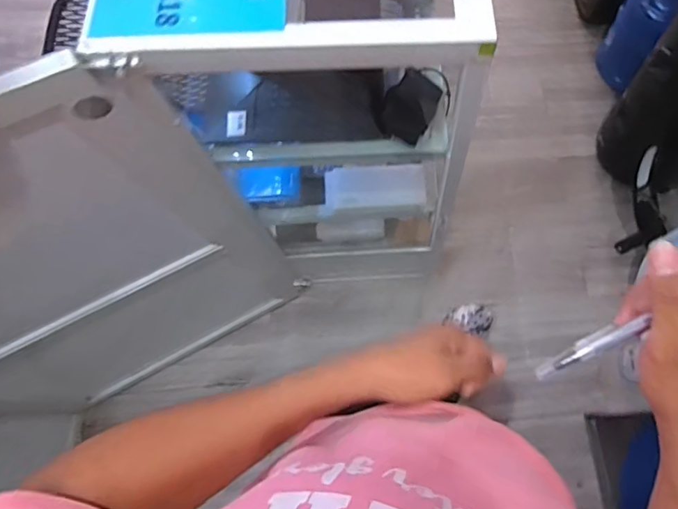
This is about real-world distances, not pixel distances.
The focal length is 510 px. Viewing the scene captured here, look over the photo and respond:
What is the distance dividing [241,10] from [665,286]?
1.518 feet

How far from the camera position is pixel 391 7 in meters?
0.77

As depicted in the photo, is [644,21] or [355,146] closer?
[355,146]

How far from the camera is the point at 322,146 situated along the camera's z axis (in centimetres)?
74.6

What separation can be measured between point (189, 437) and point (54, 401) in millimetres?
1030

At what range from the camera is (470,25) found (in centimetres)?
47.9

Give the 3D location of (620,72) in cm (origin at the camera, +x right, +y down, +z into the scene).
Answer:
(88.6, -57.3, 139.7)

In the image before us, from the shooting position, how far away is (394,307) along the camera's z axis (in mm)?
1481

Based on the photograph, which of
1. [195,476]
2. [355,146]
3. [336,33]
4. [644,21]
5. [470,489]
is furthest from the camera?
[644,21]

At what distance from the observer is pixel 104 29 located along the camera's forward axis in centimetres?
52.4

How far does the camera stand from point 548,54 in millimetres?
1539

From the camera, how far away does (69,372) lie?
1.27 metres

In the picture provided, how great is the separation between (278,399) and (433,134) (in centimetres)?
44.1

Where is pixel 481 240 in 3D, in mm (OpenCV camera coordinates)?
(435, -47, 1470)

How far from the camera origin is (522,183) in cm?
143.5

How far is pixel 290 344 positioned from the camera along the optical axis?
1481mm

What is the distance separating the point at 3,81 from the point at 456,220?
117.4 centimetres

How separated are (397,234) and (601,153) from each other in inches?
31.50

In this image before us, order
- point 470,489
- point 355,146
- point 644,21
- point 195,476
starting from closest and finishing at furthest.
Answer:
point 470,489, point 195,476, point 355,146, point 644,21

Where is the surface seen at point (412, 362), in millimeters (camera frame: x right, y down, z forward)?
(67, 87, 439)

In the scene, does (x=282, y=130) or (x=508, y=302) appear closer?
(x=282, y=130)

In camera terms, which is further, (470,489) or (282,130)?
(282,130)

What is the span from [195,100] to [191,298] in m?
0.74
